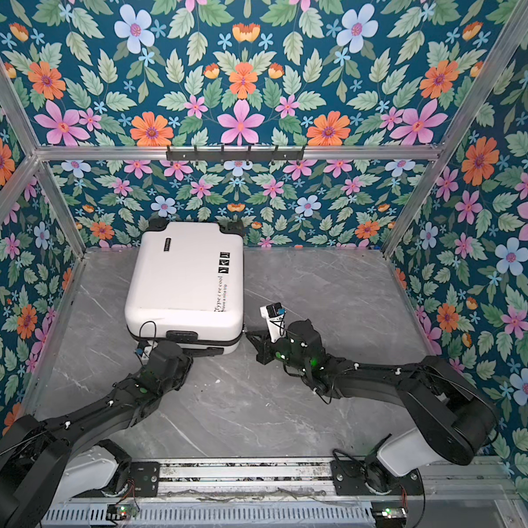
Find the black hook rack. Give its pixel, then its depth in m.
(195, 155), 0.936 m
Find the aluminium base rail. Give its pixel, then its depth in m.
(182, 479), 0.763 m
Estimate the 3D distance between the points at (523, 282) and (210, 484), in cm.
84.6
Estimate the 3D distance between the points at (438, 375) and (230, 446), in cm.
51.2
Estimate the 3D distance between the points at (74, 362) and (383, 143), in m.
1.104
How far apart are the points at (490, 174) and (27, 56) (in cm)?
116.4
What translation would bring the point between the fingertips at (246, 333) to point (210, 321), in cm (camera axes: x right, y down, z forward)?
-9.5, -4.4, -7.9
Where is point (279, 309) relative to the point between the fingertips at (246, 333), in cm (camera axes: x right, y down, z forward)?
7.0, -7.5, -10.3
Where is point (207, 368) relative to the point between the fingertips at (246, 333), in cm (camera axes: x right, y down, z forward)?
-10.6, 10.8, 5.5
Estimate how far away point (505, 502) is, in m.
0.726
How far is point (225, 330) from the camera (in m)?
0.816
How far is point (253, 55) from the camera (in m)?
0.763
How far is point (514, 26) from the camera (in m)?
0.707
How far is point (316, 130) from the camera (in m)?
0.916
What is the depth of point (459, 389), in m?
0.476
